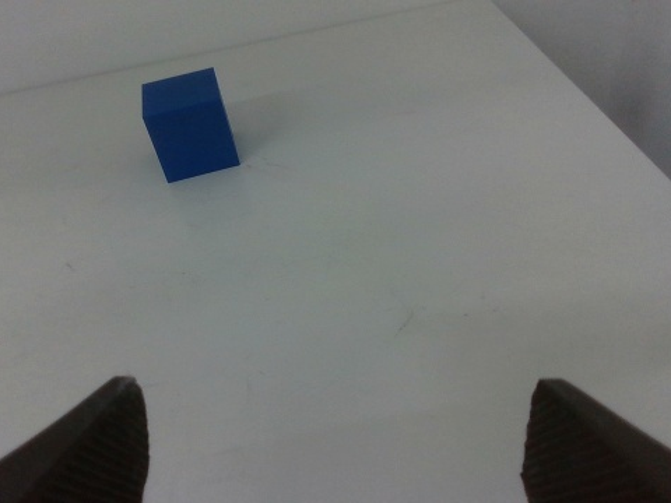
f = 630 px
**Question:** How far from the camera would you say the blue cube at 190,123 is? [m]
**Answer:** I'd estimate 0.406 metres.

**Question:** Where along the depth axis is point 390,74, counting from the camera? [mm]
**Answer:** Depth: 509 millimetres.

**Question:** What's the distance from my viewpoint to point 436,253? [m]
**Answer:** Roughly 0.335 metres.

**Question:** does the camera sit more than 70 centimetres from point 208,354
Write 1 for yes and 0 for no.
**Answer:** 0

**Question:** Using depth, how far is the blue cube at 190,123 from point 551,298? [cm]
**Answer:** They're about 24.4 centimetres apart.

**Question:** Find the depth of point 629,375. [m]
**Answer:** Somewhere near 0.261 metres.

